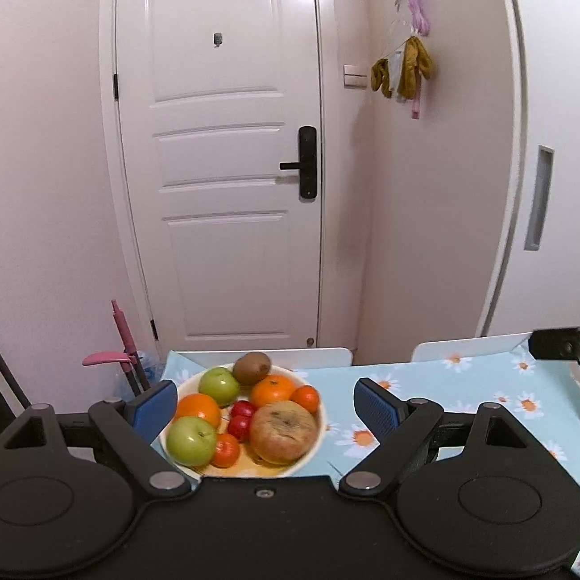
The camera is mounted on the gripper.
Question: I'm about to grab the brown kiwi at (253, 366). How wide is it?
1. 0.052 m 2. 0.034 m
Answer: 1. 0.052 m

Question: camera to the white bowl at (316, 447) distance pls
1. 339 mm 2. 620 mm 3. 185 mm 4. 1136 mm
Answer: 1. 339 mm

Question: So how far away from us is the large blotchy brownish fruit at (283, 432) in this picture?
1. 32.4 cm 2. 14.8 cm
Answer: 1. 32.4 cm

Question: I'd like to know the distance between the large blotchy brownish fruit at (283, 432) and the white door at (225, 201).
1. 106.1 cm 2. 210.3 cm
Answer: 1. 106.1 cm

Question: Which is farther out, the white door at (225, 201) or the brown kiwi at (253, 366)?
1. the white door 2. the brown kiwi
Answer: 1. the white door

